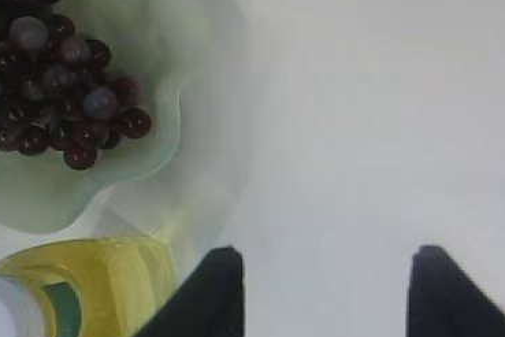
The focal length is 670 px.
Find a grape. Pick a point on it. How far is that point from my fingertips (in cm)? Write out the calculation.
Where the fingertips would meet: pixel (326, 293), depth ≈ 12.0 cm
Grape: pixel (29, 32), depth ≈ 36.3 cm
Forward = object depth - fingertip depth = 36.3 - 12.0 = 24.3 cm
Right of the fingertips ≈ -15.5 cm
Down from the fingertips ≈ -7.7 cm
Total distance = √(forward² + right² + down²) = √(24.3² + (-15.5)² + (-7.7)²) = 29.8 cm
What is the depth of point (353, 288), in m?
0.42
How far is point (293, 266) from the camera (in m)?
0.43
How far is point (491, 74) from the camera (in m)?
0.45
